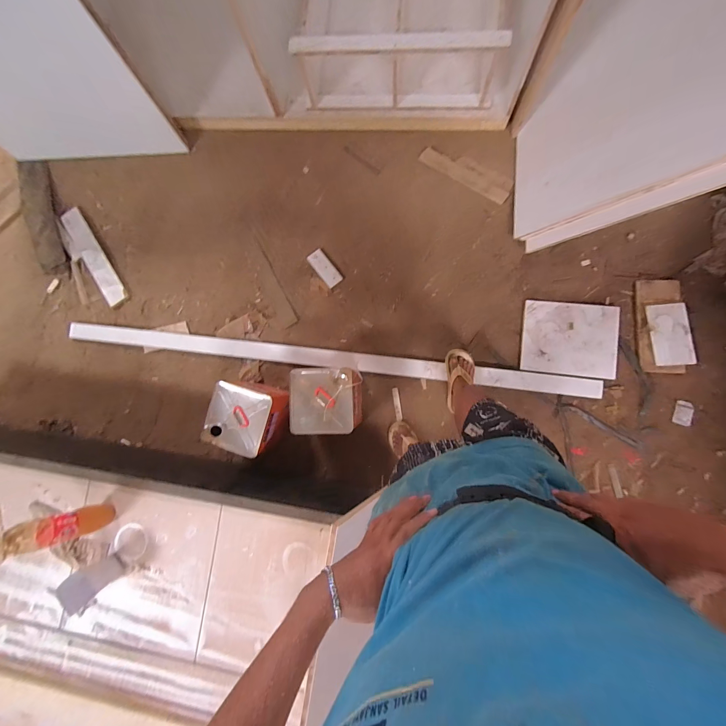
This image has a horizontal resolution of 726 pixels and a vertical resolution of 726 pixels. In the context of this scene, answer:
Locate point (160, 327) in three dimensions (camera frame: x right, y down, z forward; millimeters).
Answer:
(-968, -170, 1500)

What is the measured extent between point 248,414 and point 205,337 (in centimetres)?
53.1

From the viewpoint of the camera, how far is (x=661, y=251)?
133.4 cm

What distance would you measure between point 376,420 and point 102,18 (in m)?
1.780

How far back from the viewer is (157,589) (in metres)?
1.050

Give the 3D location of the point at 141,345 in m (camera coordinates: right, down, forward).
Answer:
(-1.045, -0.080, 1.477)

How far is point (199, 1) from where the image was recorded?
1259 millimetres

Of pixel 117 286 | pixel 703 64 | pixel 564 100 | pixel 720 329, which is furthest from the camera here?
pixel 117 286

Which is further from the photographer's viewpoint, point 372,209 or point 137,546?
point 372,209

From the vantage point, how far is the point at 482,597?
24.9 cm

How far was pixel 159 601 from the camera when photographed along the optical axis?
41.14 inches

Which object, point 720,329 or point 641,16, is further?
point 720,329

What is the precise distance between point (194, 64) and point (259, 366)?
134.8cm

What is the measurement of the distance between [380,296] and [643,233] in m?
1.136

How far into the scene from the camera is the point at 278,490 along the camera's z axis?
1.321 metres

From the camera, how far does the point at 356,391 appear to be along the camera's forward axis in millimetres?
1219

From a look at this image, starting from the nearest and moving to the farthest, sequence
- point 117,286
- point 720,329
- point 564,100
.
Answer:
point 564,100 < point 720,329 < point 117,286

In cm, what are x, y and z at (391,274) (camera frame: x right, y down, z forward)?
(12.7, -40.1, 141.6)

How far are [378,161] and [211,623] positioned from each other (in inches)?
74.77

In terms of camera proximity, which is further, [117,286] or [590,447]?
[117,286]

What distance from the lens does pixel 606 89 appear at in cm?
106.7

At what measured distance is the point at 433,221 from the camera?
4.560ft

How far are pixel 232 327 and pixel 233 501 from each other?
76.2cm
